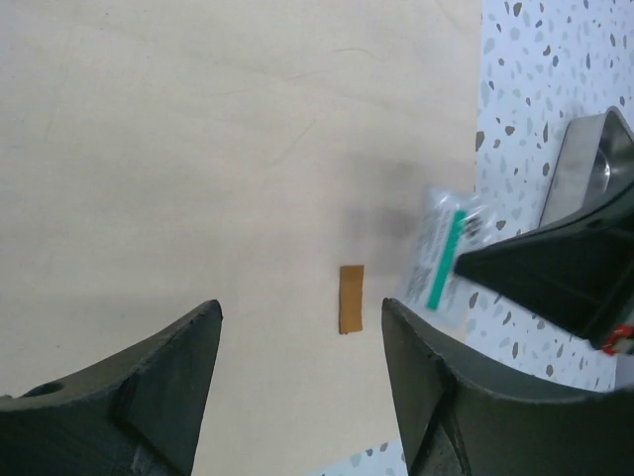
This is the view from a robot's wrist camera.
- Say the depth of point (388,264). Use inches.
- 13.4 in
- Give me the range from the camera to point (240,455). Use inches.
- 10.8 in
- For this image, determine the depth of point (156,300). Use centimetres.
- 23.6 cm
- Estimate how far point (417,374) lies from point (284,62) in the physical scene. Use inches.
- 9.5 in
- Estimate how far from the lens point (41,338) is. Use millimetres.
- 206 mm
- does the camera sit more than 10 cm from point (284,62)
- Yep
